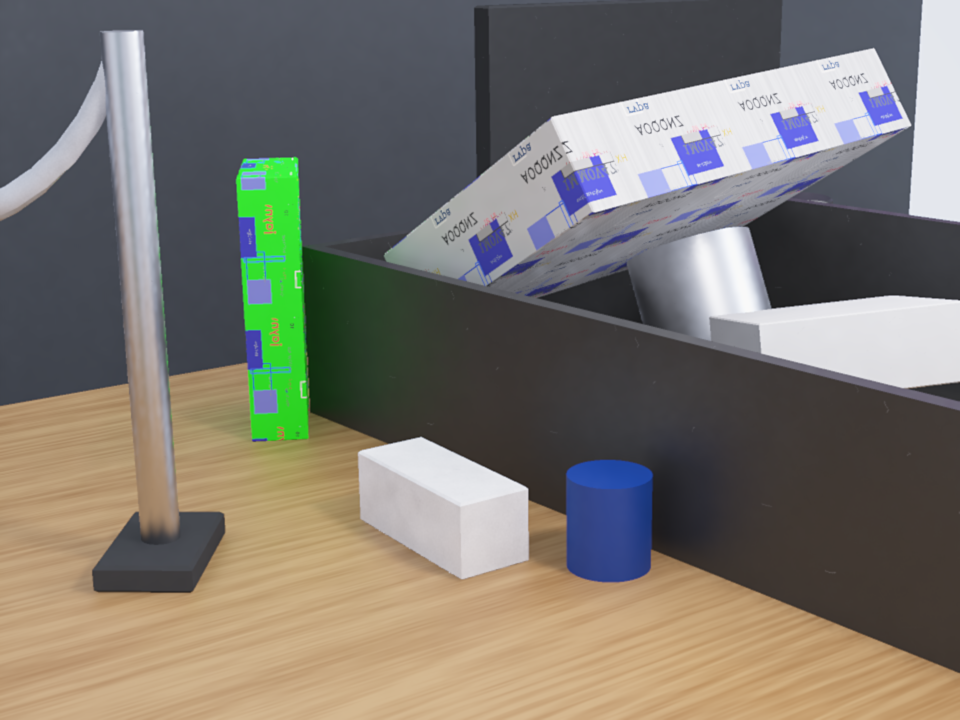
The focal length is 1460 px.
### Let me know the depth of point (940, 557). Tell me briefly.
Its depth is about 25 inches.

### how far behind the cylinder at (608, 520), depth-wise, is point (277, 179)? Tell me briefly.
Looks like 8 inches.

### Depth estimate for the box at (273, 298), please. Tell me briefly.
I'd say 37 inches.

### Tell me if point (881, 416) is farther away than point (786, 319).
no

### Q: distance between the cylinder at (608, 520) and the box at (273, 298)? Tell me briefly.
About 12 inches, straight-line.

